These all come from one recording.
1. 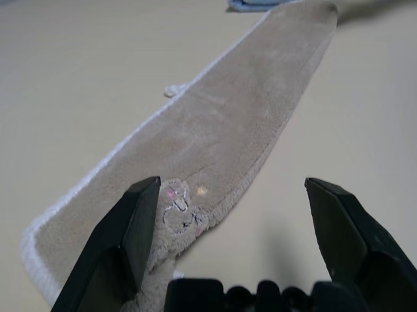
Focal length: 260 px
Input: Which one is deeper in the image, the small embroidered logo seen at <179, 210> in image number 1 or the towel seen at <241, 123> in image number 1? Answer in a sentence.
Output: The towel sits farther back.
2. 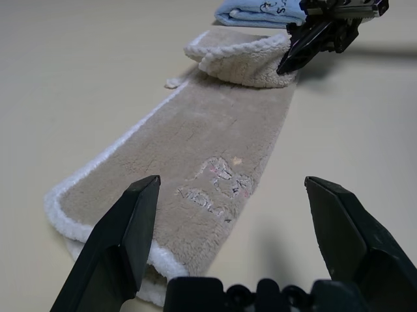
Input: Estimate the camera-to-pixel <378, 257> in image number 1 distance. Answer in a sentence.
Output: It's 7.1 cm away.
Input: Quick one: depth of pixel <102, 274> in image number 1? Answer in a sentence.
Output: It's roughly 7.1 cm from the lens.
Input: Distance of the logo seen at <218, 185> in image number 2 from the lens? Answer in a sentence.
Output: The depth is 18.5 cm.
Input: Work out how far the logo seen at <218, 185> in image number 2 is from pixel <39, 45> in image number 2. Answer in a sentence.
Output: My estimate is 47.1 cm.
